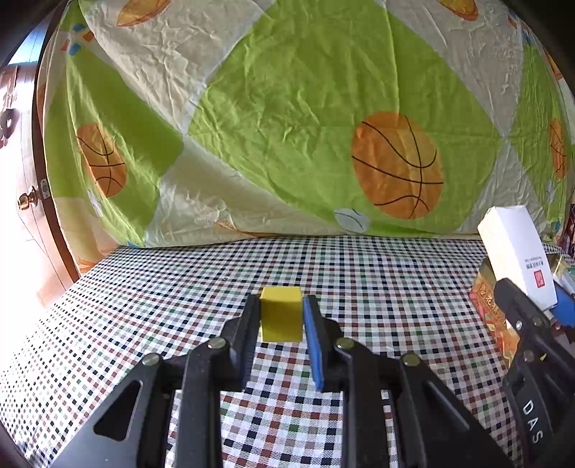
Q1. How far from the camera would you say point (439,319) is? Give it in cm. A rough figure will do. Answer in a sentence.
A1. The distance from the camera to point (439,319) is 19 cm.

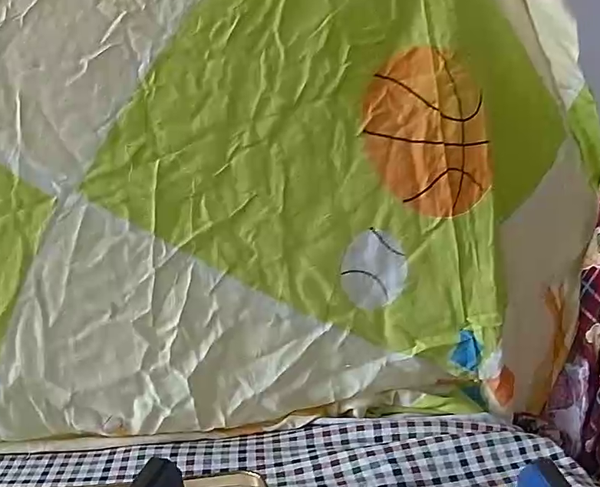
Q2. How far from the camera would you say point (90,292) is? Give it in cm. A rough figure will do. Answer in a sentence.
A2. The distance from the camera to point (90,292) is 34 cm.

